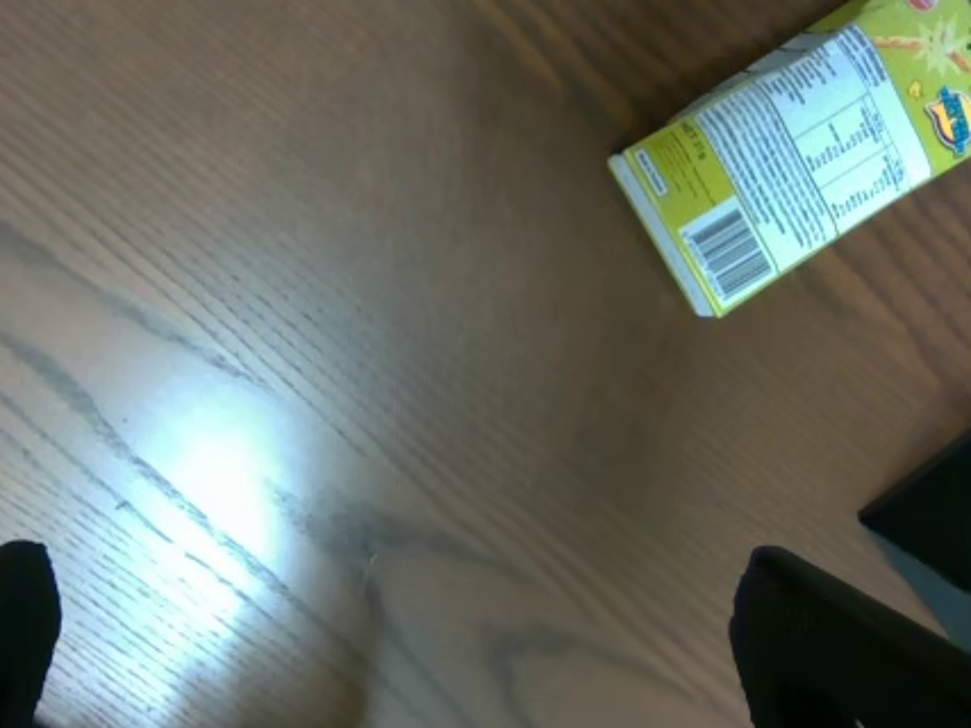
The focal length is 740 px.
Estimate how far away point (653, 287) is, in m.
0.329
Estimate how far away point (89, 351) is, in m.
0.332
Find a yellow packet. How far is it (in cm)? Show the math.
Location: (876, 101)
Endpoints: (770, 55), (870, 212)
Size in pixels = √((870 − 770)² + (212 − 55)²) = 186 px
Real size ≈ 7.5 cm
Depth = focal length × real size / size in pixels = 740 × 7.5 / 186 = 29.8 cm
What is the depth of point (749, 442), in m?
0.338
